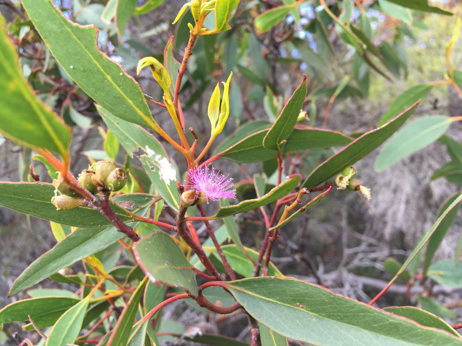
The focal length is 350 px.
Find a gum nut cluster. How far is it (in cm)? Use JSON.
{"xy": [90, 182], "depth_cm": 14.1}
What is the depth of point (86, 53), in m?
0.15
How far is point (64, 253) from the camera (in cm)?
19.0
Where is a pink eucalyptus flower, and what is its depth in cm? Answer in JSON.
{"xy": [210, 183], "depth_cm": 16.3}
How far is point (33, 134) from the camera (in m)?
0.10
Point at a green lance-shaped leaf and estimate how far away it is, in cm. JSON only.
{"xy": [69, 253], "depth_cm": 19.0}
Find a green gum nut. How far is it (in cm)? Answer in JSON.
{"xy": [66, 202], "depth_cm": 13.4}
